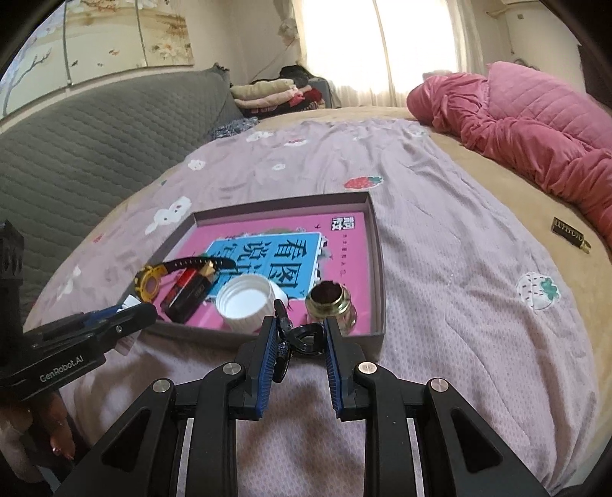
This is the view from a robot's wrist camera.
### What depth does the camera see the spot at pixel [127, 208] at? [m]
0.603 m.

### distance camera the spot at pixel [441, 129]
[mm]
662 mm.

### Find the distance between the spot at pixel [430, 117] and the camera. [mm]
722 mm.

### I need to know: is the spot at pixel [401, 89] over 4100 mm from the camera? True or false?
False.

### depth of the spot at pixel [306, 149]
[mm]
619 mm.

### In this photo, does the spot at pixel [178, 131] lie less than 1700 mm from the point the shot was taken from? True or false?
True.

